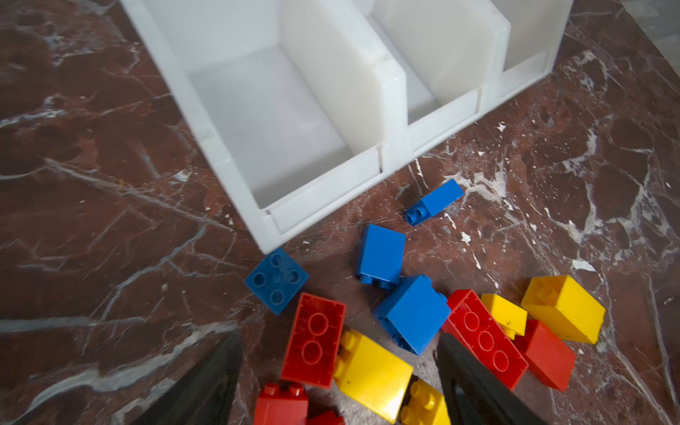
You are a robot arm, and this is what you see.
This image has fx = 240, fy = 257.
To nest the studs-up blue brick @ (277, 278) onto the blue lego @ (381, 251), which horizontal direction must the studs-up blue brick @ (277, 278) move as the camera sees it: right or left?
right

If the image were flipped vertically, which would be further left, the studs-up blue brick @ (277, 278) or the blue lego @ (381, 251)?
the studs-up blue brick

